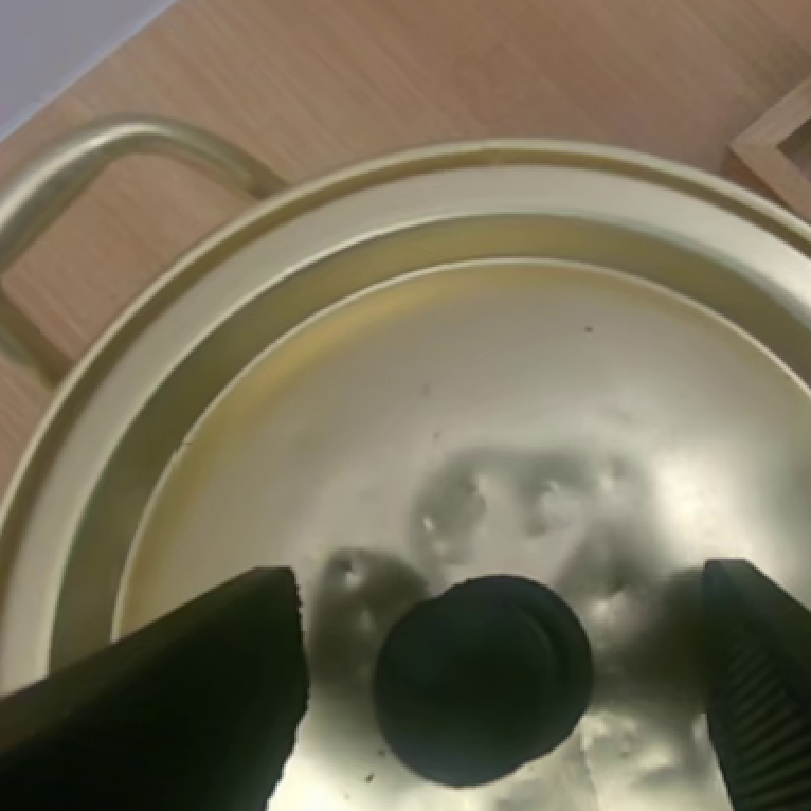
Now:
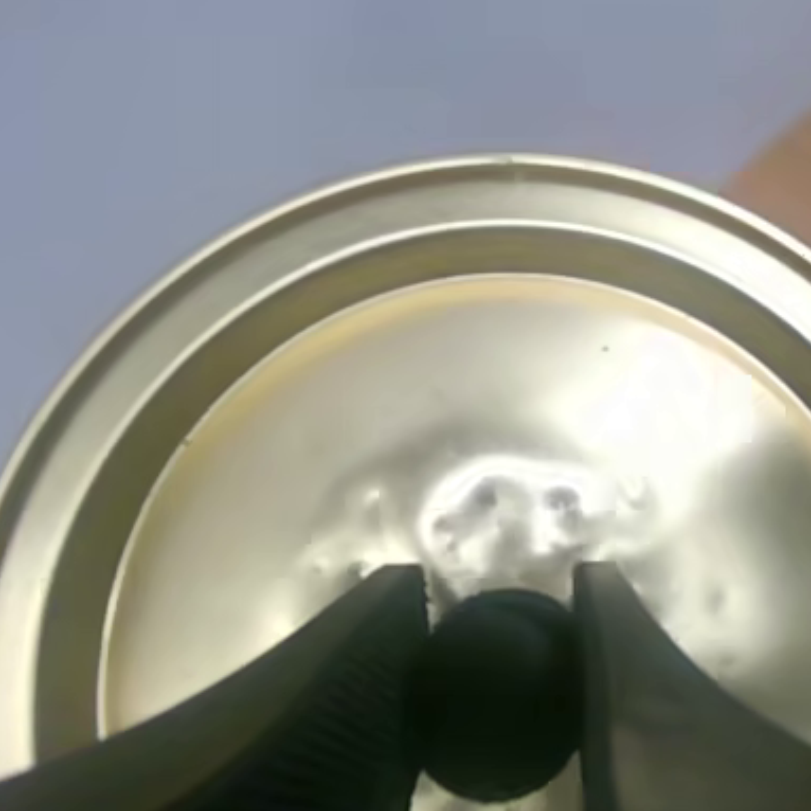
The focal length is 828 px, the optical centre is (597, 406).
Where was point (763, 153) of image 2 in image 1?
out of view
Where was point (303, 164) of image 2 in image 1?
out of view
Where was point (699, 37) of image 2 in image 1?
out of view
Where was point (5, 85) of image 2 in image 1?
out of view
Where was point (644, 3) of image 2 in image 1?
out of view
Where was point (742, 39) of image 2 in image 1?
out of view
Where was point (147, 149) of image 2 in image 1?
out of view
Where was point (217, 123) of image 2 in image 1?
out of view
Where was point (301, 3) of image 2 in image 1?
out of view
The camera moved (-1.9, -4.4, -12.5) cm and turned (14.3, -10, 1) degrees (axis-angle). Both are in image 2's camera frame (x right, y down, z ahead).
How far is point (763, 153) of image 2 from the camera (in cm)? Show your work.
Match in image 1: out of view, so can't triangulate
Depth ≈ 42.0 cm
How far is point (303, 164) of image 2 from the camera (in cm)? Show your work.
Match in image 1: out of view, so can't triangulate
Depth ≈ 25.3 cm
